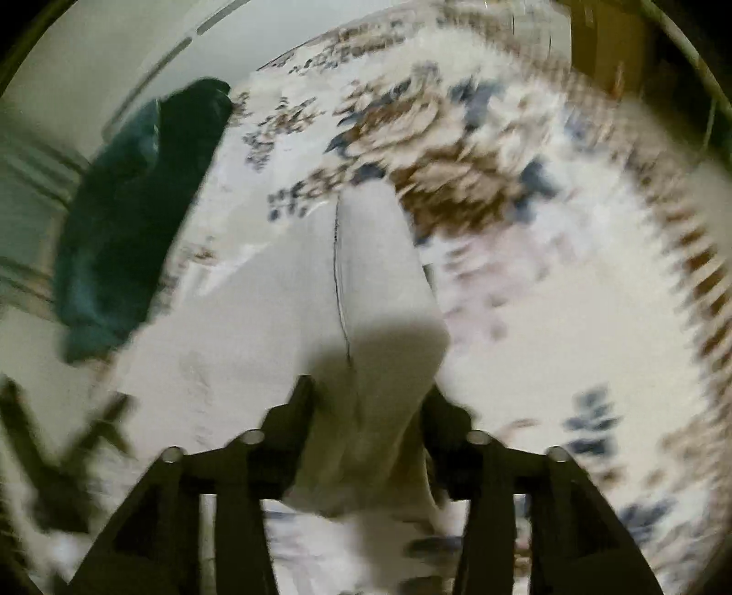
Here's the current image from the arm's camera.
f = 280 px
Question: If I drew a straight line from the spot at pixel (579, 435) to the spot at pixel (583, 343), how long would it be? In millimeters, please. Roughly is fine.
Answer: 44

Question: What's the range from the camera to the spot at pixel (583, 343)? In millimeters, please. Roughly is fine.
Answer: 102

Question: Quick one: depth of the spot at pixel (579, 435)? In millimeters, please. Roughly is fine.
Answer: 90

